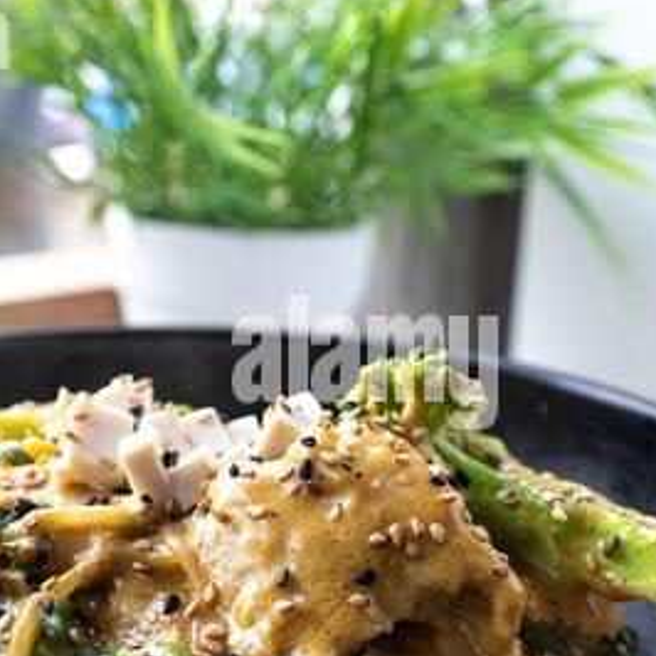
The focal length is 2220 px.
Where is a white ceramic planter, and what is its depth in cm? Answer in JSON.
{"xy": [233, 272], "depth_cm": 77.6}
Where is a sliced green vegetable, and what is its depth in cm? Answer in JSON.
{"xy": [531, 496], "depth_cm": 49.1}
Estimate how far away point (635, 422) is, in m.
0.542
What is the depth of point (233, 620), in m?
0.453
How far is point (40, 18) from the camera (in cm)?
78.0
